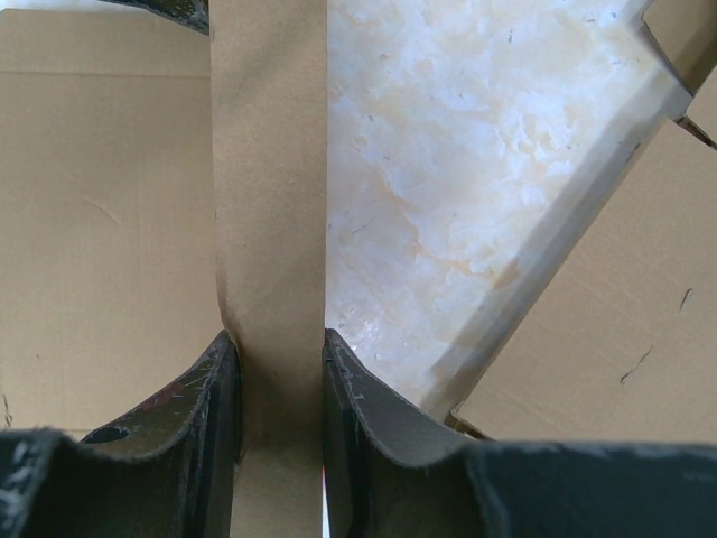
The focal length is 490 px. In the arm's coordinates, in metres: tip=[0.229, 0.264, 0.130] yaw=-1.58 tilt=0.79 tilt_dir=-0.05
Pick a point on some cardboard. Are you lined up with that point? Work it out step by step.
Cardboard: at (632, 363)
Where the gripper would land, going straight down: (282, 339)
Offset right in the image ≈ 0.178 m
Offset up in the image ≈ -0.030 m
Image right, in the arm's axes = (cos(yaw), sin(yaw)) = (cos(-1.58), sin(-1.58)) = (-0.009, -1.000)
Image up, in the arm's axes = (-sin(yaw), cos(yaw)) = (1.000, -0.009)
Move = offset right × image right + offset up × image up = 0.178 × (-0.009, -1.000) + (-0.030) × (1.000, -0.009) = (-0.032, -0.178) m
Goal = tip + move = (0.229, 0.264) + (-0.032, -0.178) = (0.197, 0.086) m
Length of the move = √((-0.032)² + (-0.178)²) = 0.181 m
Lined up (within 0.02 m)? 0.181 ≥ 0.02, so no
